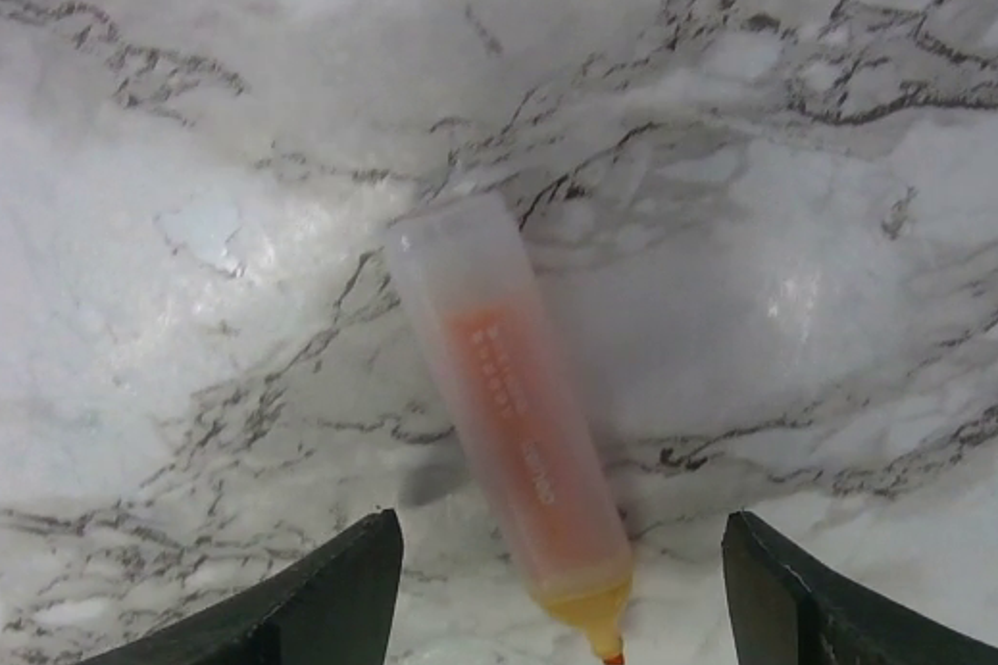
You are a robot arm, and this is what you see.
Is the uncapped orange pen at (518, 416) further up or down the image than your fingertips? up
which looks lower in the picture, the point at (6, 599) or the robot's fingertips the point at (6, 599)
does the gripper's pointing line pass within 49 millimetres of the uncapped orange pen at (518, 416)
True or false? true
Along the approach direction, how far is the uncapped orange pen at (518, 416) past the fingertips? about 0.009 metres
